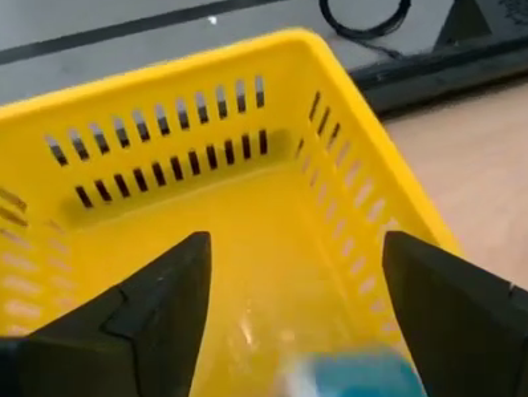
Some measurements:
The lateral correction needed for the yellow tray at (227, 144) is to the left.
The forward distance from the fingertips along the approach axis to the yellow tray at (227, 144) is 6 centimetres.
